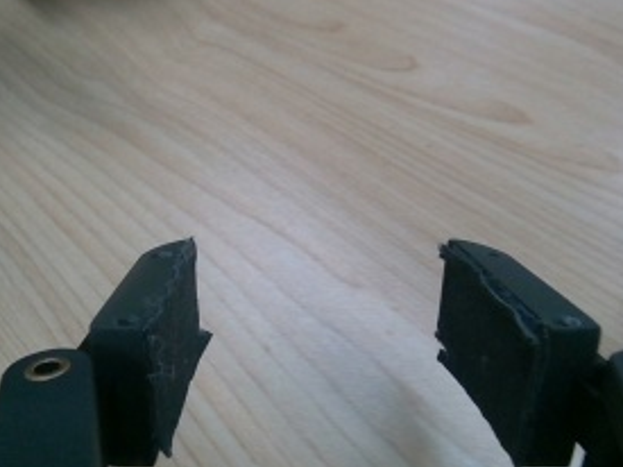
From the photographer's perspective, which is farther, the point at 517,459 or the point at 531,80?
the point at 531,80

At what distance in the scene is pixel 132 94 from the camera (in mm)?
212

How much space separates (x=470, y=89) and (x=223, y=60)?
0.106 metres

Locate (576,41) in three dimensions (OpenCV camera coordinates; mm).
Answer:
(109, -79, 211)

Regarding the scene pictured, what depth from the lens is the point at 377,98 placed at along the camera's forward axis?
20.0 cm

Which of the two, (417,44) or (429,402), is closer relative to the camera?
(429,402)

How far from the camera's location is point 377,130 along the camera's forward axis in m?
0.191

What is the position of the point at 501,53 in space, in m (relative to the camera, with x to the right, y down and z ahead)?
(0.078, -0.074, 0.210)

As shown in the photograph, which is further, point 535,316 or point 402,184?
point 402,184

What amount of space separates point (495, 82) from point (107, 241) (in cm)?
16.1

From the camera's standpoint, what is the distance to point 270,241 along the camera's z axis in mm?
167

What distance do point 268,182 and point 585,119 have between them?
119mm

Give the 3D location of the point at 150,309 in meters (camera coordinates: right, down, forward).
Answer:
(-0.024, 0.011, 0.071)

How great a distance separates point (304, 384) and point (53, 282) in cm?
9.4

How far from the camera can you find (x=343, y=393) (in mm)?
139

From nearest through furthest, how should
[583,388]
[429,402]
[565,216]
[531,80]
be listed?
[583,388]
[429,402]
[565,216]
[531,80]

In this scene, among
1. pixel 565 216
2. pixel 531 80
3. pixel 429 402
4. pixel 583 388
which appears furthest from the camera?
pixel 531 80

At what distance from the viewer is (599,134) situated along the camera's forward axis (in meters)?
0.184

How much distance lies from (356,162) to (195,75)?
0.284 feet

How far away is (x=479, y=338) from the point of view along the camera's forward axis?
87mm

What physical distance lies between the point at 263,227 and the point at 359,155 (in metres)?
0.046

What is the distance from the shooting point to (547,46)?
8.28 inches

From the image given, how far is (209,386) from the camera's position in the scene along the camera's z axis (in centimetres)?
14.1
